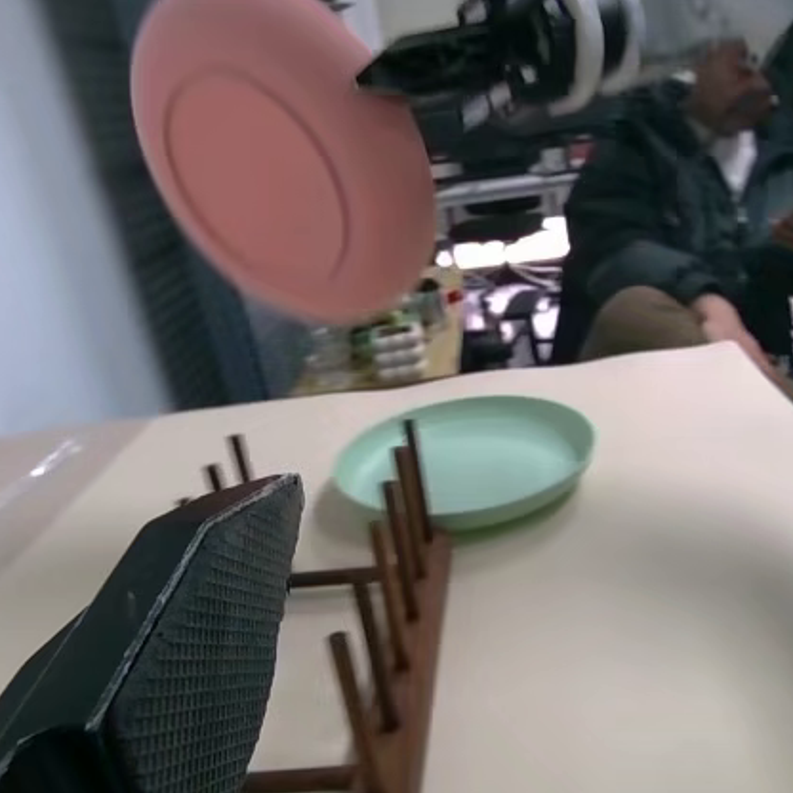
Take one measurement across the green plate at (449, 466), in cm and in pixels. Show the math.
Actual span ≈ 18.3 cm
Edges: (334, 481), (591, 448)
Apparent span = √((591 − 334)² + (481 − 448)²) = 259 px
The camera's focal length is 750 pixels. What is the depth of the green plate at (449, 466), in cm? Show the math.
Distance from the camera = focal length × actual span ÷ apparent span = 750 × 18.3 ÷ 259 = 53.0 cm
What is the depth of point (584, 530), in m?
0.463
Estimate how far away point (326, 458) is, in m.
0.601
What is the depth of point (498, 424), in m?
0.619
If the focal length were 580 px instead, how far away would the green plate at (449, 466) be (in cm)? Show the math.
Distance from the camera = focal length × actual span ÷ apparent span = 580 × 18.3 ÷ 259 = 41.0 cm
